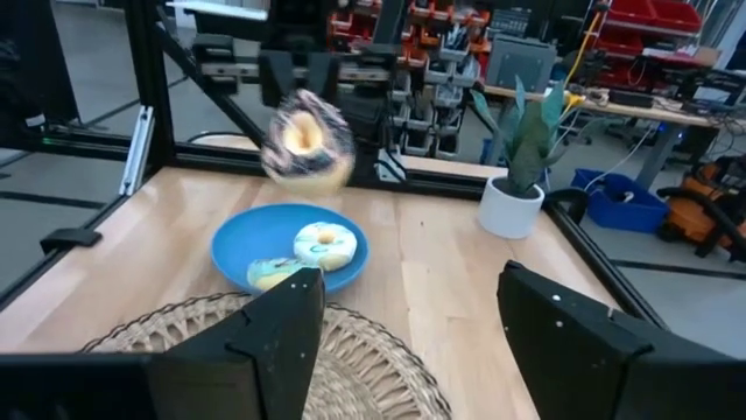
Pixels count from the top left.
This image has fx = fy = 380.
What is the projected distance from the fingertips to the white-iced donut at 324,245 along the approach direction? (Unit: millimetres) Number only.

334

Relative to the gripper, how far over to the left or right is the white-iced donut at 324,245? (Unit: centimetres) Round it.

7 left

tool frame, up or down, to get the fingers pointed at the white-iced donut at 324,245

down

